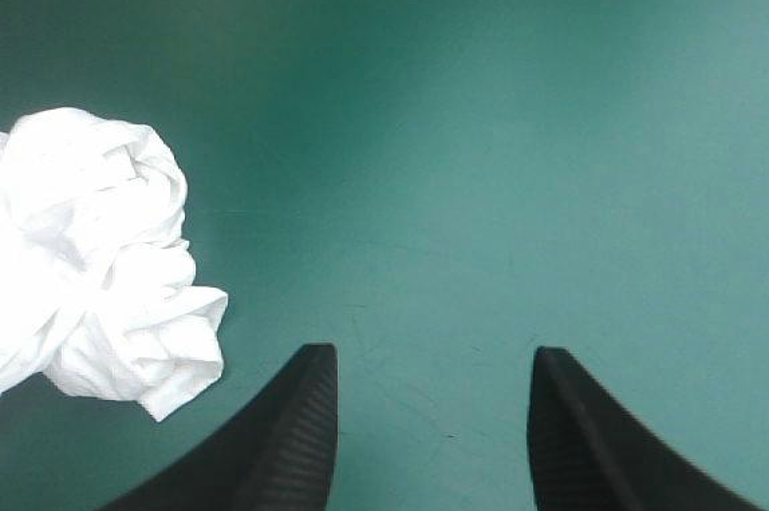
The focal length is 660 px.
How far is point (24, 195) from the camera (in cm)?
40.3
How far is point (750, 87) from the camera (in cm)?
52.9
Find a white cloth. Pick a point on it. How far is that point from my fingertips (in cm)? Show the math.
Where the fingertips would meet: pixel (434, 393), depth ≈ 12.2 cm
White cloth: pixel (102, 311), depth ≈ 39.4 cm
Ahead = object depth - fingertip depth = 39.4 - 12.2 = 27.2 cm
Right of the fingertips ≈ -19.3 cm
Down from the fingertips ≈ 2.2 cm
Distance = √(ahead² + right² + down²) = √(27.2² + (-19.3)² + 2.2²) = 33.4 cm
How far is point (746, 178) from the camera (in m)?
0.499
